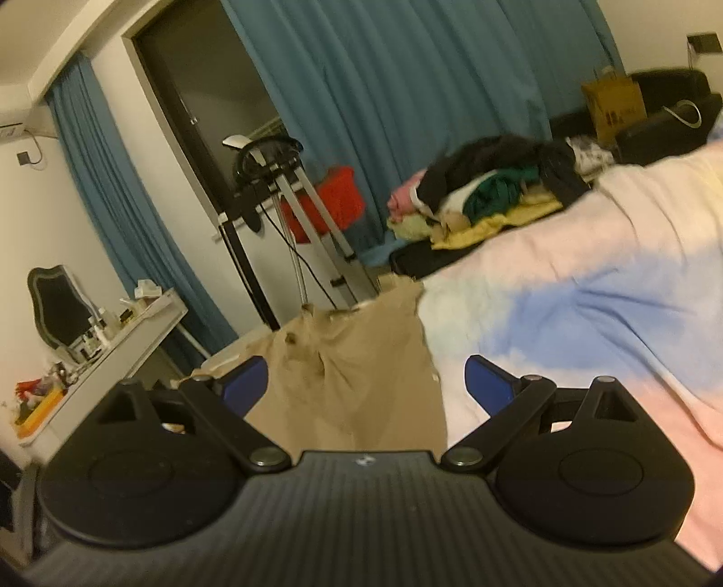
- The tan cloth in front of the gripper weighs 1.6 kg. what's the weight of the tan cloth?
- 1.6 kg
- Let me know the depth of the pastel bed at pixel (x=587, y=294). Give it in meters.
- 0.35m
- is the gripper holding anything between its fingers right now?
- No, there's nothing held between the fingers.
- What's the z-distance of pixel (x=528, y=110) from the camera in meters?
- 1.21m
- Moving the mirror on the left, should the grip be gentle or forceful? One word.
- Gentle
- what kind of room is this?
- It looks like a bedroom with a bed, curtains and a pile of clothes.
